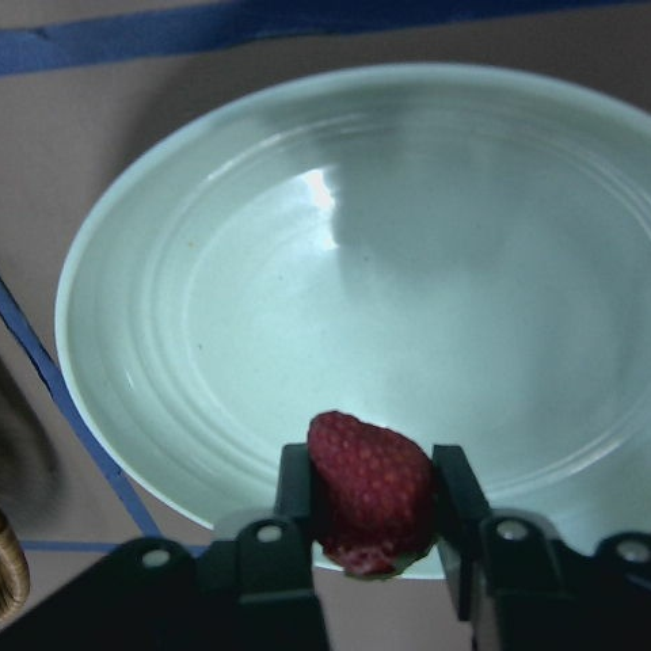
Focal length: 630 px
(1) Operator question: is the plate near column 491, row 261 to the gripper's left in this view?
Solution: no
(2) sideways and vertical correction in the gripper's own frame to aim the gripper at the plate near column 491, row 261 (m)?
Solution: 0.031 m to the right, 0.052 m up
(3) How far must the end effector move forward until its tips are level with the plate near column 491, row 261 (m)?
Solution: around 0.019 m
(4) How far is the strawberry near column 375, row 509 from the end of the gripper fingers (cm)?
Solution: around 3.1 cm
